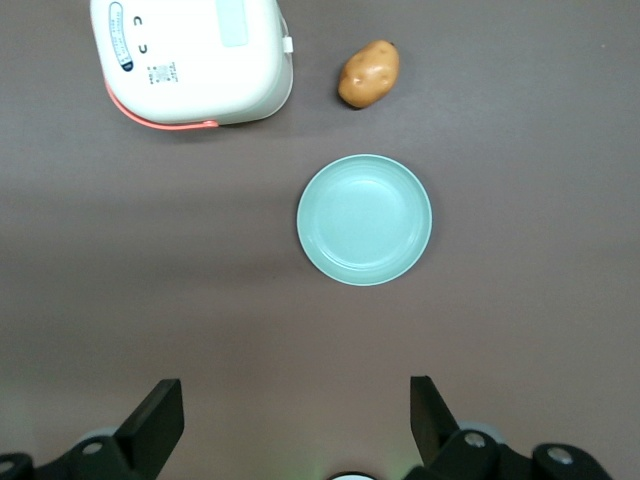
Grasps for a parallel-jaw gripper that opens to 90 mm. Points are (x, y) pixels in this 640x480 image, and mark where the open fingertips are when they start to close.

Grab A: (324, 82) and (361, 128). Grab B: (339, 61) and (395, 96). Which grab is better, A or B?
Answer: B

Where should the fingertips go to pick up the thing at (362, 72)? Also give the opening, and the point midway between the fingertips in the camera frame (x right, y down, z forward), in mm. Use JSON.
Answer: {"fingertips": [[348, 51], [391, 99]], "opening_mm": 87, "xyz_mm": [62, -225, 524]}

